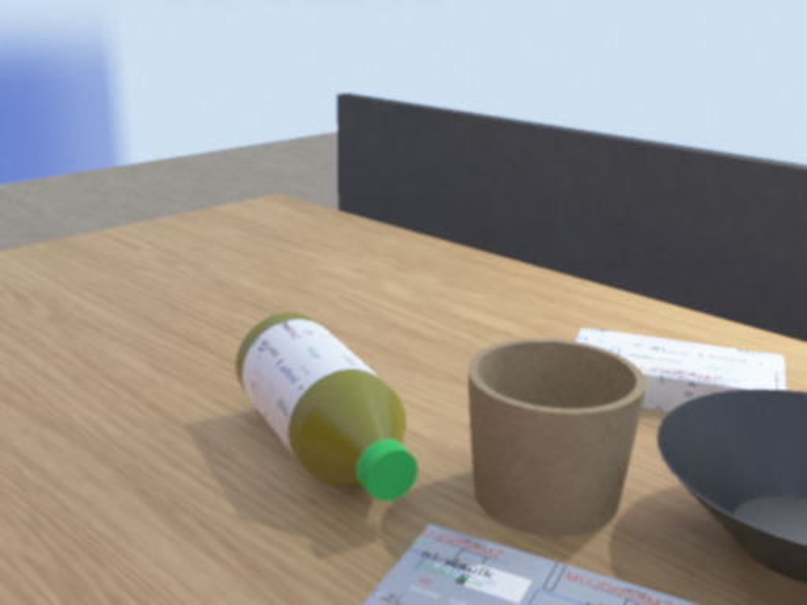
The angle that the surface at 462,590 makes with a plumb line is 90°.
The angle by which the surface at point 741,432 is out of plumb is 43°.
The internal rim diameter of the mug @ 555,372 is 8.6 centimeters.
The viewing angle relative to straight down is 69°.
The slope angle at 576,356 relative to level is 87°.
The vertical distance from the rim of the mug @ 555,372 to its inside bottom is 6.9 centimeters.
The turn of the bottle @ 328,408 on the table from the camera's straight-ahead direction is 27°.
